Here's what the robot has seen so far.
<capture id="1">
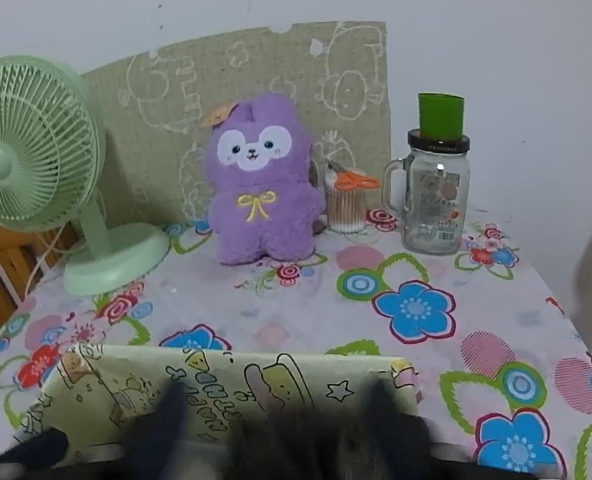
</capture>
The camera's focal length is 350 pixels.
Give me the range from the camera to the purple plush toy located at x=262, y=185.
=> 39.1 cm
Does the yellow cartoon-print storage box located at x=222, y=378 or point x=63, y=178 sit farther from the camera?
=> point x=63, y=178
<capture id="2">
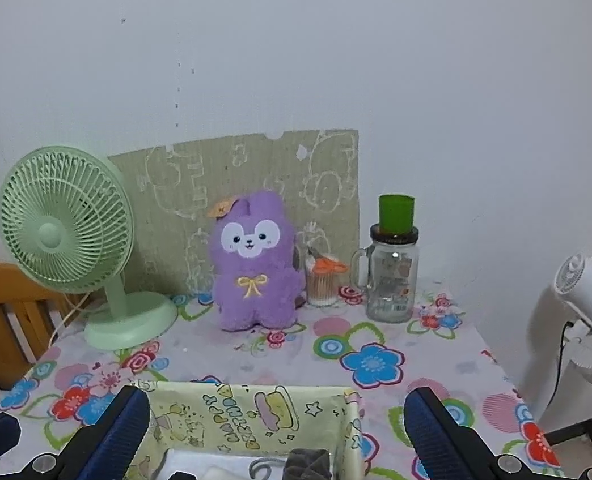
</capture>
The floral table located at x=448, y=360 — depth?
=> 41.0 cm
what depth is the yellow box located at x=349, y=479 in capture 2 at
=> 17.6 cm
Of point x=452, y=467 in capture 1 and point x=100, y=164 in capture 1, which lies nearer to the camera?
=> point x=452, y=467 in capture 1
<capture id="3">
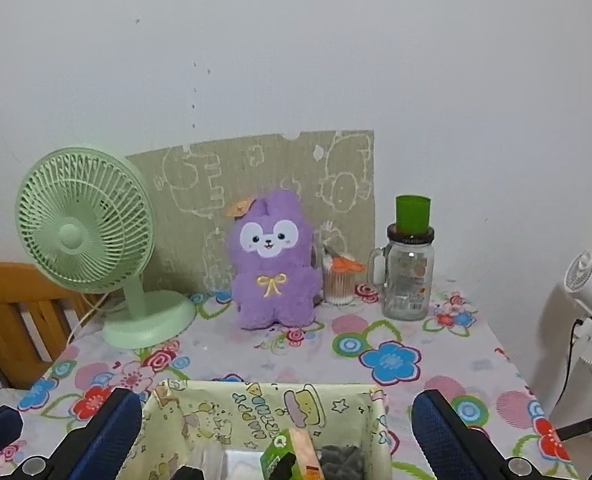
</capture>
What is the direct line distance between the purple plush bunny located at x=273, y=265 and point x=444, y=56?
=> 47.1 cm
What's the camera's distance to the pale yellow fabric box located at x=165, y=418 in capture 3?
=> 26.2 cm
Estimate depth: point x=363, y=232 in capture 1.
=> 45.9 cm
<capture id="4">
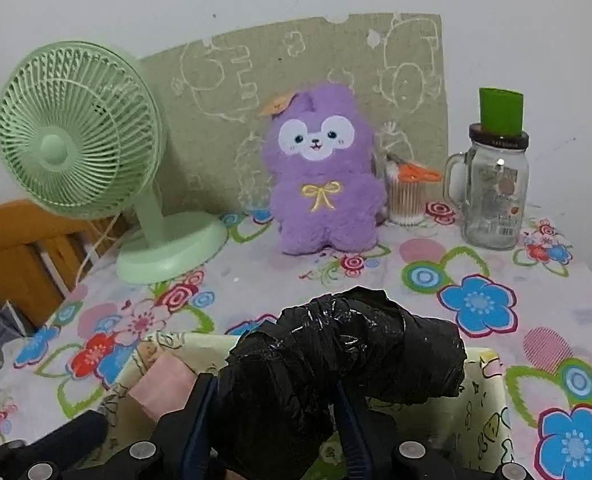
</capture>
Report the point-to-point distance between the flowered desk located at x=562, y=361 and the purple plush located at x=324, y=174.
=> 31.0 cm
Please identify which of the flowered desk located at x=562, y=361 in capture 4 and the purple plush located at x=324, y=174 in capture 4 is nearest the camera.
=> the flowered desk
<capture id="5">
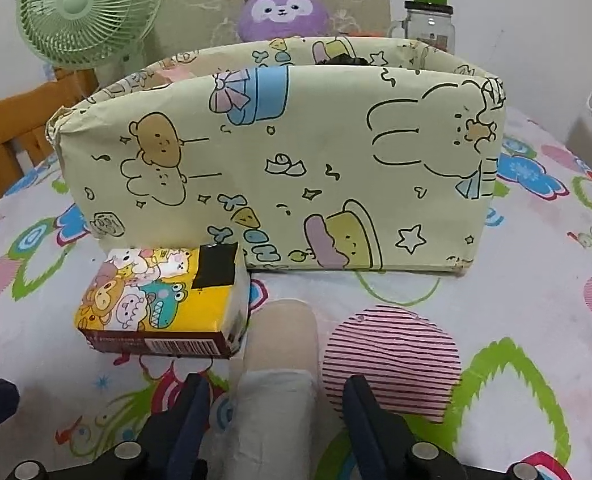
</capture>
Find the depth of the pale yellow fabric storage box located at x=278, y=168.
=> 13.2 cm
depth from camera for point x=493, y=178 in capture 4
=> 33.8 cm
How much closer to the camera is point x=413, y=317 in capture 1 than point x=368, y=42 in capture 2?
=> 20.2 cm
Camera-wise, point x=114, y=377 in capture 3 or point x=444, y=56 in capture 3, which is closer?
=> point x=114, y=377 in capture 3
